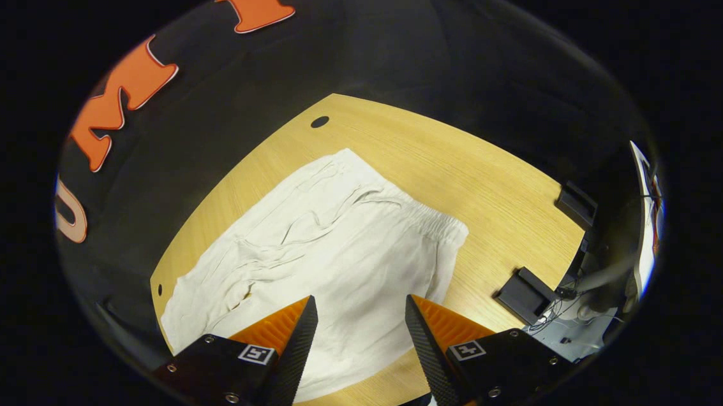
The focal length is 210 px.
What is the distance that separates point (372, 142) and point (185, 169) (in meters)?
0.508

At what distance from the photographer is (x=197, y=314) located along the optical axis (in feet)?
0.918

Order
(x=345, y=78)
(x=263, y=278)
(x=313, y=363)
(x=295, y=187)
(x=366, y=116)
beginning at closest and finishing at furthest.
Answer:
(x=313, y=363) → (x=263, y=278) → (x=295, y=187) → (x=366, y=116) → (x=345, y=78)

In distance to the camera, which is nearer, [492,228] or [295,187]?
[492,228]

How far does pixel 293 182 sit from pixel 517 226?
1.300ft

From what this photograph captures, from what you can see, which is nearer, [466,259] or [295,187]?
[466,259]

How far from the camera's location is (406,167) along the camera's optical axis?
1.114 feet

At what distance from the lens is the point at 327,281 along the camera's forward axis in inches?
10.13

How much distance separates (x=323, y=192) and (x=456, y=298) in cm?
27.7

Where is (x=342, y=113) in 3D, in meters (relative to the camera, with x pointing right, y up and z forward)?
(-0.047, 0.272, 0.500)

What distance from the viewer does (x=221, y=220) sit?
412mm

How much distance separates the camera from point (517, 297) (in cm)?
16.8

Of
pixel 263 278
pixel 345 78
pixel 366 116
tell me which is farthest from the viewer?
pixel 345 78

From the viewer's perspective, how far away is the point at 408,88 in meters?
0.617

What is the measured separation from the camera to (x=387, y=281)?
236mm

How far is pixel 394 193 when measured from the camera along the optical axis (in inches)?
12.06

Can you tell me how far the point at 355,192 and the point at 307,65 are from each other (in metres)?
0.492

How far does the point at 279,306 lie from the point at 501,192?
0.393 meters

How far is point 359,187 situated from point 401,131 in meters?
0.177

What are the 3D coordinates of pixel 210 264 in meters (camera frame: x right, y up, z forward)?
(-0.337, -0.151, 0.347)

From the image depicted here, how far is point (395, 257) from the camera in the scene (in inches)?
9.85

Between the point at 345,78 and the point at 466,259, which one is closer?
the point at 466,259

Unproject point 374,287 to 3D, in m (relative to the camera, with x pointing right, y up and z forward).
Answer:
(0.018, -0.120, 0.236)
